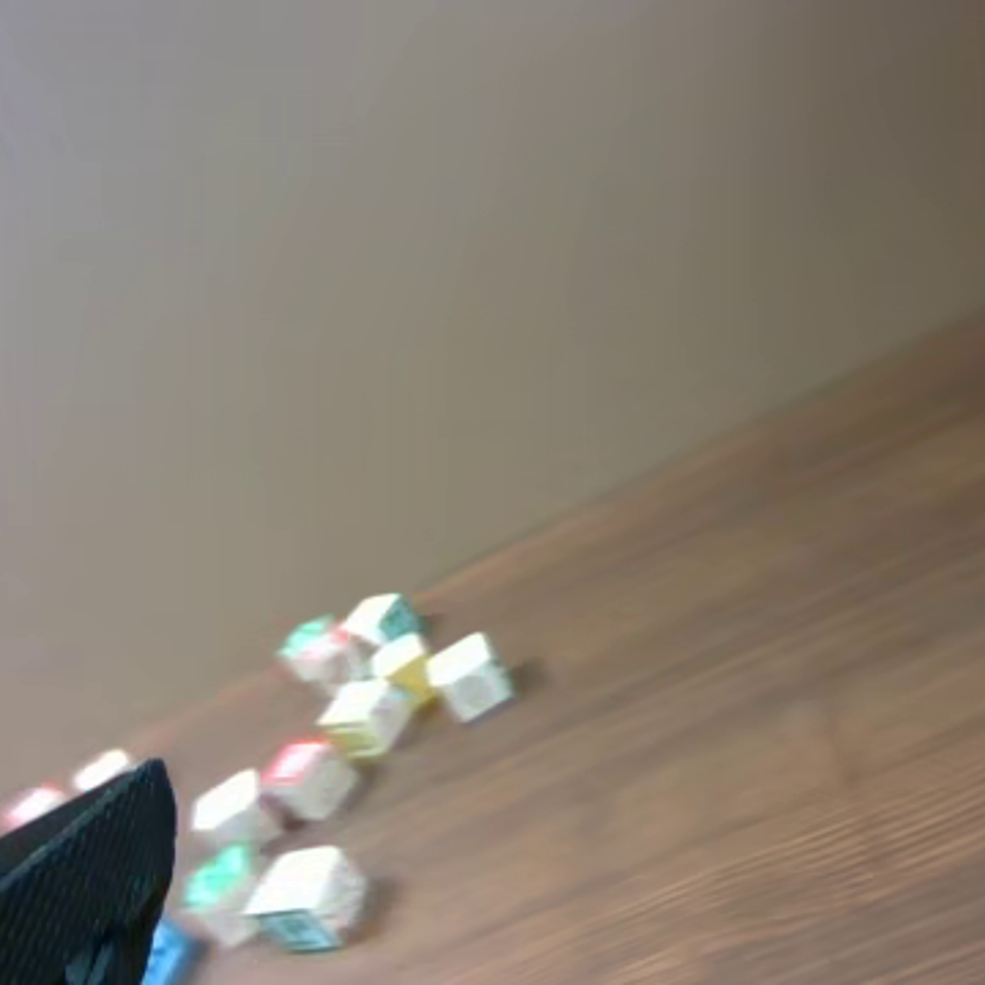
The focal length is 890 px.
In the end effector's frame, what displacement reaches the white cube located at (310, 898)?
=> The fingertips need to go 0.120m to the left, 0.230m down and 0.186m forward.
